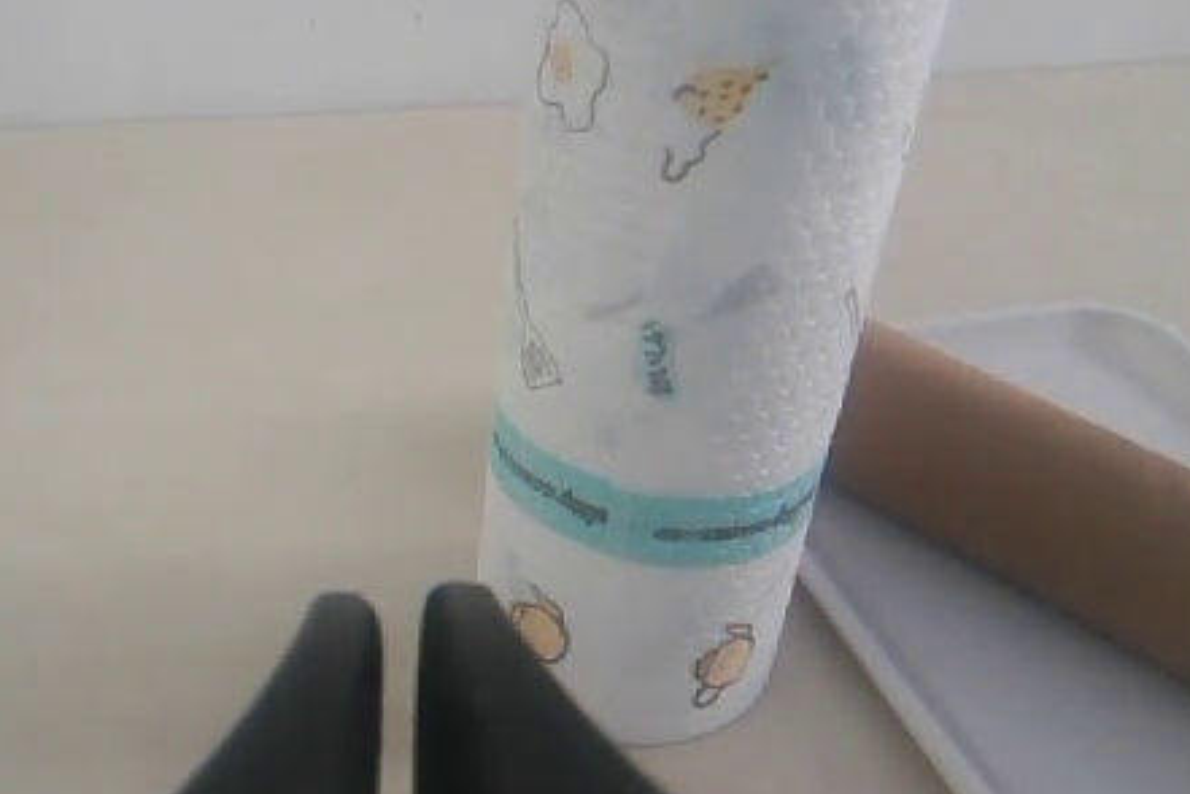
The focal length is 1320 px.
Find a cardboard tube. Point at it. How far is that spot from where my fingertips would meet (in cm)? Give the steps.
Where the fingertips would meet: at (418, 745), depth ≈ 12.0 cm
Cardboard tube: at (1110, 530), depth ≈ 35.0 cm
Ahead = object depth - fingertip depth = 35.0 - 12.0 = 23.0 cm
Right of the fingertips ≈ 18.4 cm
Down from the fingertips ≈ 0.5 cm
Distance = √(ahead² + right² + down²) = √(23.0² + 18.4² + 0.5²) = 29.5 cm
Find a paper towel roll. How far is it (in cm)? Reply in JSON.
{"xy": [738, 39], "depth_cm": 24.1}
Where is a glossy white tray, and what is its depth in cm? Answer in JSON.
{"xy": [1110, 781], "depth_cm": 33.0}
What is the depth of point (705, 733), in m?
0.342
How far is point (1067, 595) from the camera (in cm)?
36.3
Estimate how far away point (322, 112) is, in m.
0.675
